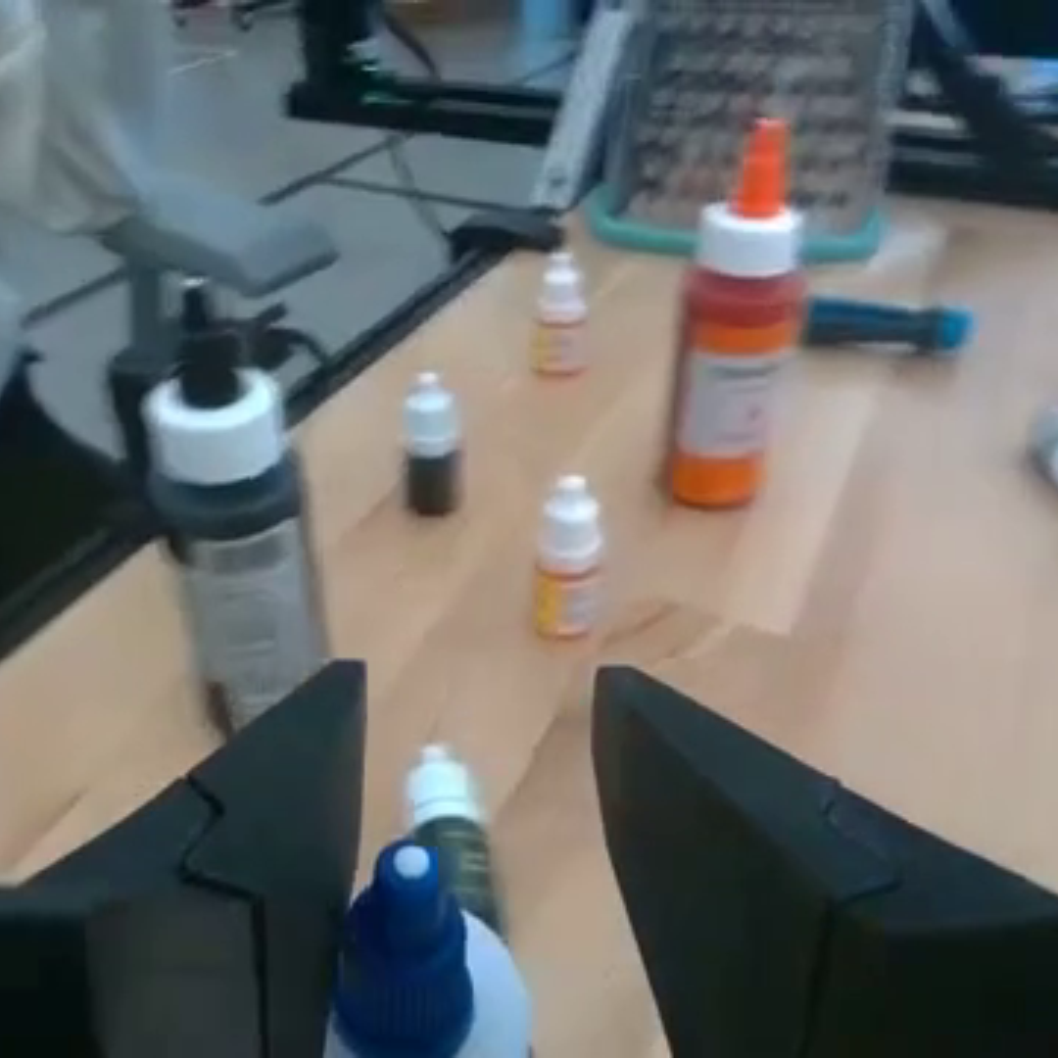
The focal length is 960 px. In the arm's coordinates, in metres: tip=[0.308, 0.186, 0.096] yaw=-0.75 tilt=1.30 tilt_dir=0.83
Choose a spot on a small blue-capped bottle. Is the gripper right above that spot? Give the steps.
Small blue-capped bottle: at (421, 956)
Where the gripper would land: below the picture
Gap right in the picture ≈ -0.009 m
Gap up in the picture ≈ -0.028 m (measured in the arm's xy plane; from this camera angle, the point appears above the landing spot)
Picture right, in the arm's axes = (cos(yaw), sin(yaw)) = (cos(-0.75), sin(-0.75)) = (0.732, -0.682)
Picture up, in the arm's axes = (-sin(yaw), cos(yaw)) = (0.682, 0.732)
Move = gap right * picture right + gap up * picture up = -0.009 * (0.732, -0.682) + (-0.028) * (0.682, 0.732) = (-0.026, -0.014) m
Goal = tip + move = (0.308, 0.186) + (-0.026, -0.014) = (0.282, 0.172) m
Distance to move = sqrt((-0.026)^2 + (-0.014)^2) = 0.030 m
Lined up (within 0.02 m)? 0.030 >= 0.02, so no
